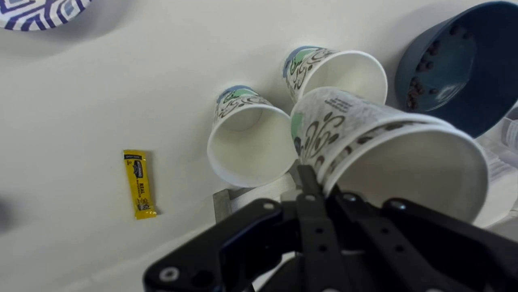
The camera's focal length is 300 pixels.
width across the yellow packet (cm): 2.7
